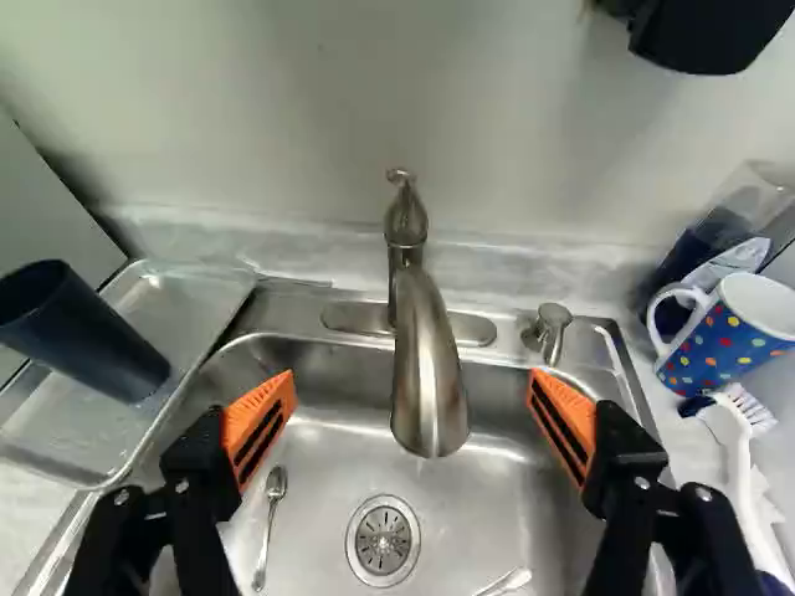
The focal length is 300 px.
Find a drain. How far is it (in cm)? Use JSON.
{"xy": [383, 540], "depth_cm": 45.3}
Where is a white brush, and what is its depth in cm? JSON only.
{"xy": [734, 467], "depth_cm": 30.0}
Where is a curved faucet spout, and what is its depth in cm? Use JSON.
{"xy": [429, 373], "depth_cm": 17.8}
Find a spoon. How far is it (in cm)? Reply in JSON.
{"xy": [271, 520], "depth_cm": 46.1}
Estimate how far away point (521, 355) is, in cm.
41.2
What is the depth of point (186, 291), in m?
0.492
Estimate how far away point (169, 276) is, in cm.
50.9
